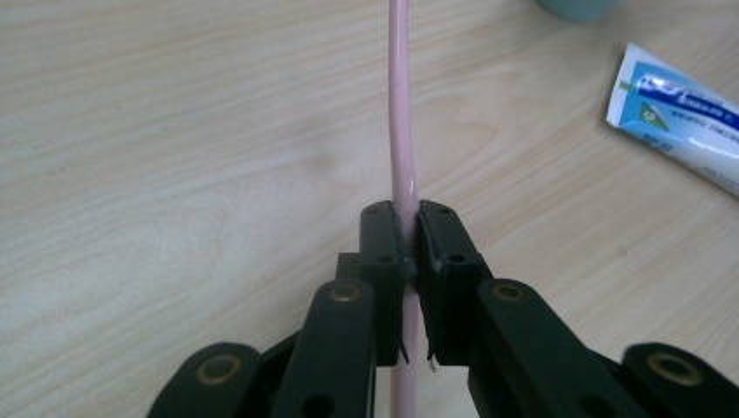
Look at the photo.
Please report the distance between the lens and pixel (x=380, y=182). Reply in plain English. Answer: The distance between the lens and pixel (x=380, y=182) is 16.8 centimetres.
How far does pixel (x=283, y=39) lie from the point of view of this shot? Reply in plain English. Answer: Pixel (x=283, y=39) appears at a camera distance of 16.7 centimetres.
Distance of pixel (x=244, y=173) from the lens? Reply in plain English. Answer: The range from the camera to pixel (x=244, y=173) is 15.3 centimetres.
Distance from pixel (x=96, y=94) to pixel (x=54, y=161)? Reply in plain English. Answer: Pixel (x=96, y=94) lies at a distance from pixel (x=54, y=161) of about 2.9 centimetres.
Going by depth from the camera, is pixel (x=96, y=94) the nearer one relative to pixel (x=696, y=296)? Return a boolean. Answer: true
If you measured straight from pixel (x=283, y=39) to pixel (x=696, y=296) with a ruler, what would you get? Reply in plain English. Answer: Pixel (x=283, y=39) and pixel (x=696, y=296) sit about 25.3 centimetres from each other.
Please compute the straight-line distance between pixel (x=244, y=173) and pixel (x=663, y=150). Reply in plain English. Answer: In the real scene, pixel (x=244, y=173) and pixel (x=663, y=150) are separated by 22.2 centimetres, point to point.
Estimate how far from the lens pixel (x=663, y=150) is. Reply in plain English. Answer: Relative to the camera, pixel (x=663, y=150) sits at a depth of 20.8 centimetres.
